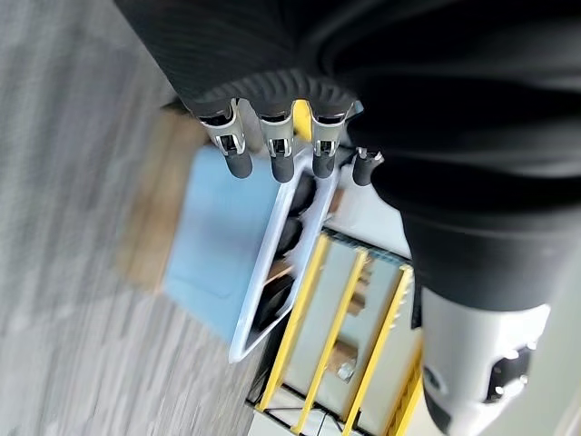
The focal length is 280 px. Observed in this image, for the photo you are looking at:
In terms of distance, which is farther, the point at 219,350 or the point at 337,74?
the point at 219,350

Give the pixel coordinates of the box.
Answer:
(231, 263)

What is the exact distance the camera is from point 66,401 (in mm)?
724

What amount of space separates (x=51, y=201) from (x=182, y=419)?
3.878 ft

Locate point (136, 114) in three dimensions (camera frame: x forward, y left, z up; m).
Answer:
(0.615, 0.345, 0.259)

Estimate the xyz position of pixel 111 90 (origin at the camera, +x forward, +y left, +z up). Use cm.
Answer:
(55.3, 36.1, 28.1)

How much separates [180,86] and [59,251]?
0.665 meters

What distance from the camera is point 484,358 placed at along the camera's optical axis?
7.4 cm

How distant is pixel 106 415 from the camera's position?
868mm

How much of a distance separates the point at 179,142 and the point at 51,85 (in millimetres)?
225

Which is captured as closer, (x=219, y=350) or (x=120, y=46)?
(x=120, y=46)

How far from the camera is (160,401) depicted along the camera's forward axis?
1.104 m

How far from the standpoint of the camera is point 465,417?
8.4 cm

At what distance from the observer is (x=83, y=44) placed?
19.19 inches

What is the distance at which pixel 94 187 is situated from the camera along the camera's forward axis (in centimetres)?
59.6

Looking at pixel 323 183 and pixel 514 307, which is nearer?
pixel 514 307

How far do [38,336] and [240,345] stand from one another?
17.42 inches

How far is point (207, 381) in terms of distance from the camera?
142.7cm
